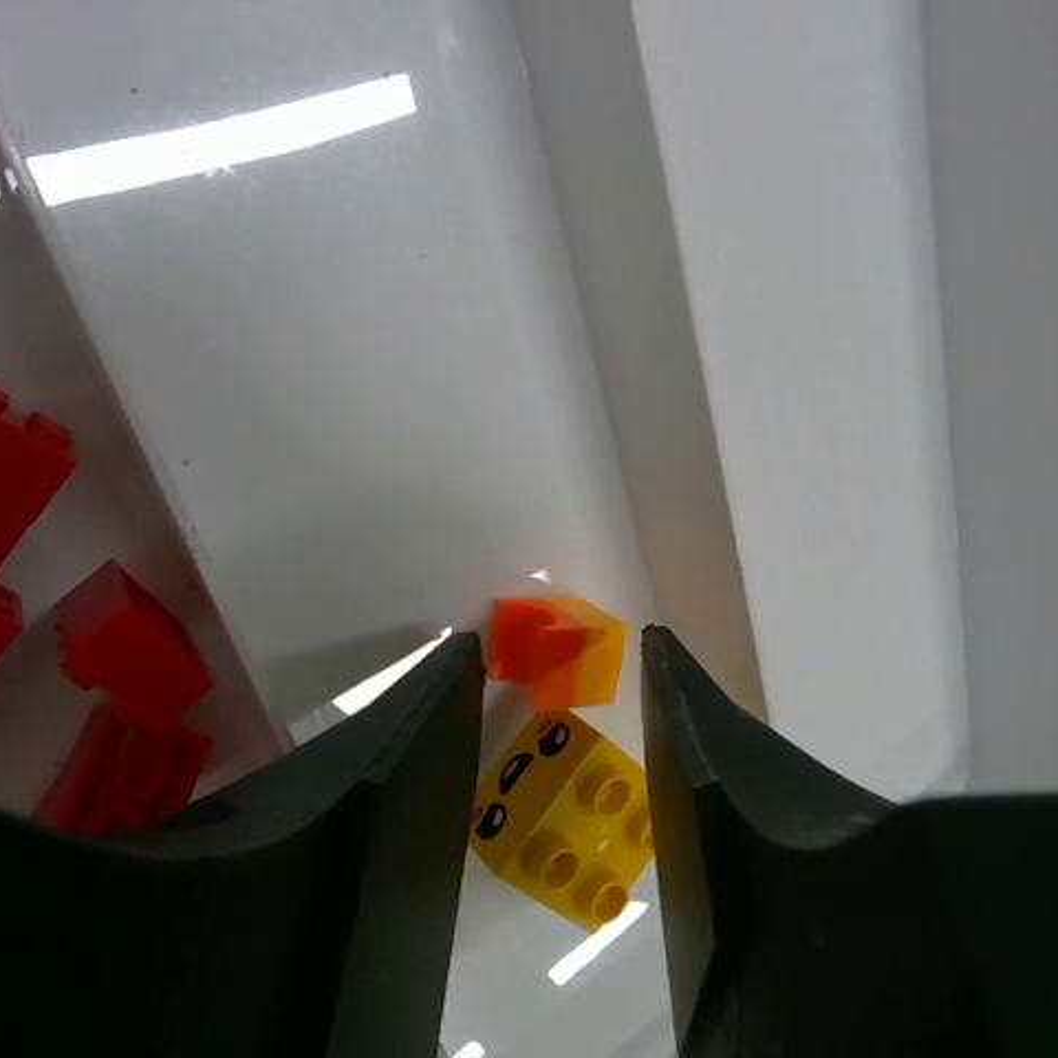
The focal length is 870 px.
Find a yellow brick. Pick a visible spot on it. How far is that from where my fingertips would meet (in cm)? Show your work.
Where the fingertips would meet: at (560, 648), depth: about 14.9 cm
Yellow brick: at (565, 836), depth: about 16.1 cm
Ahead = object depth - fingertip depth = 16.1 - 14.9 = 1.2 cm
Right of the fingertips: about 0.1 cm
Down from the fingertips: about 3.6 cm
Straight-line distance = sqrt(ahead^2 + right^2 + down^2) = sqrt(1.2^2 + 0.1^2 + 3.6^2) = 3.8 cm
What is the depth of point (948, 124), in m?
0.199
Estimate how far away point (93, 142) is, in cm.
11.3
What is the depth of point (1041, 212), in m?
0.192
